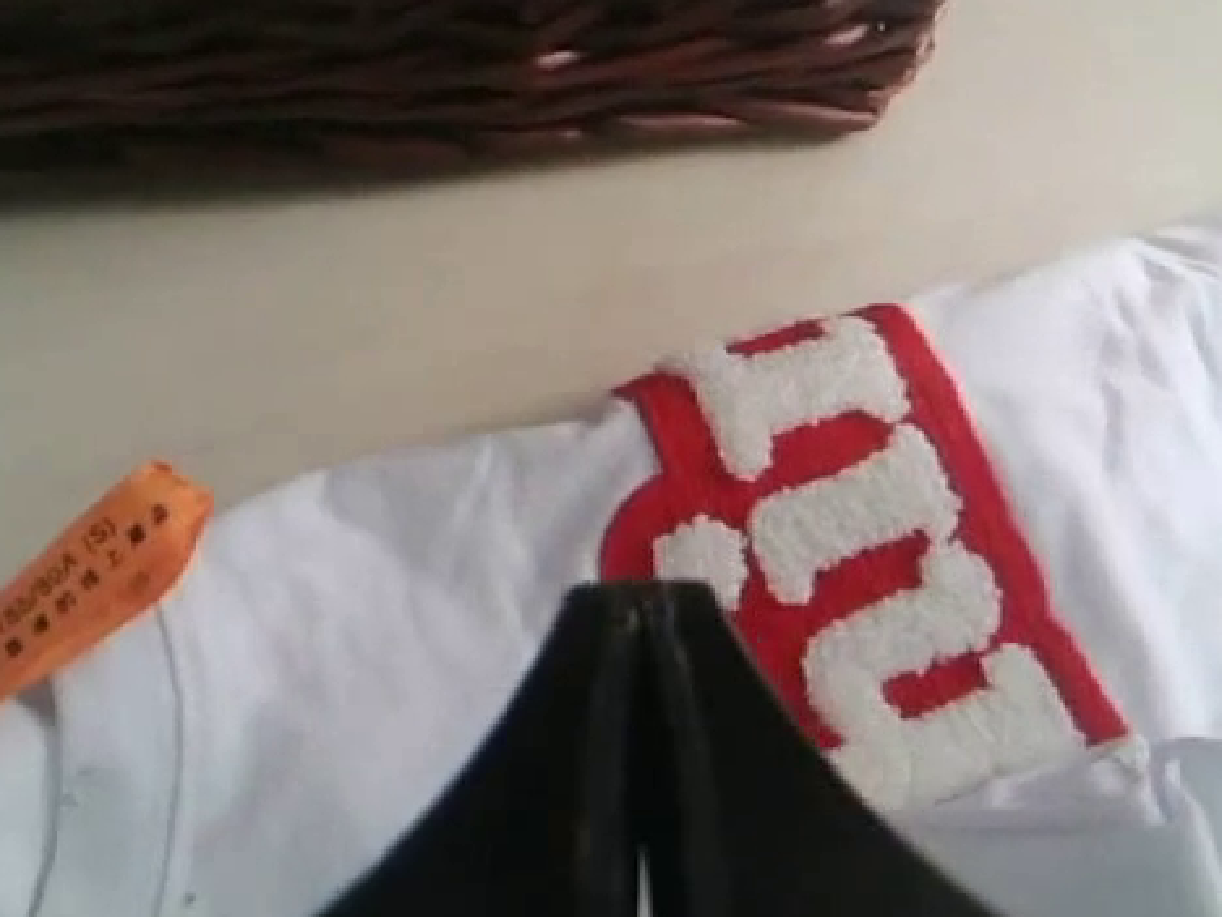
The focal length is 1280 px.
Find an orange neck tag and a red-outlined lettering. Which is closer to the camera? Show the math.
Orange neck tag: pixel (63, 594), depth: about 20.9 cm
Red-outlined lettering: pixel (870, 552), depth: about 25.6 cm
Compare the depths: 20.9 < 25.6
Answer: orange neck tag
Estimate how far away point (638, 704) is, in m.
0.093
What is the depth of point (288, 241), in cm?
29.3
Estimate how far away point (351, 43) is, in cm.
26.6
